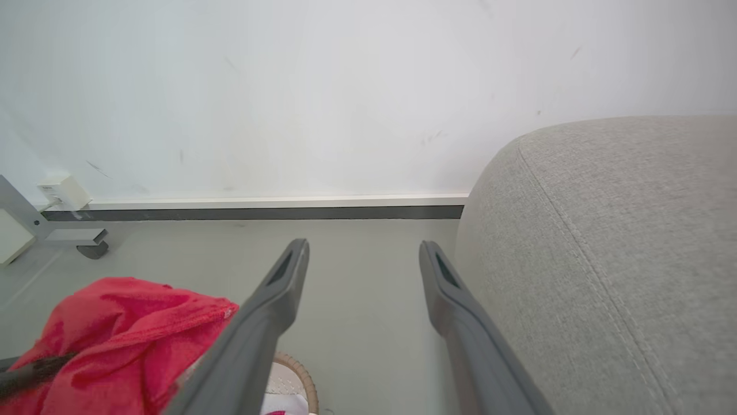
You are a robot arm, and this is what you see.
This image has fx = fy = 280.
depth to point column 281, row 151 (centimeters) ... 61.5
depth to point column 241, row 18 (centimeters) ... 45.2
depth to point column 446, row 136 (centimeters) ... 55.5
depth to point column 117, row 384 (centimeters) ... 20.0
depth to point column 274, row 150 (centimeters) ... 61.5
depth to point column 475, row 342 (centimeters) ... 6.8
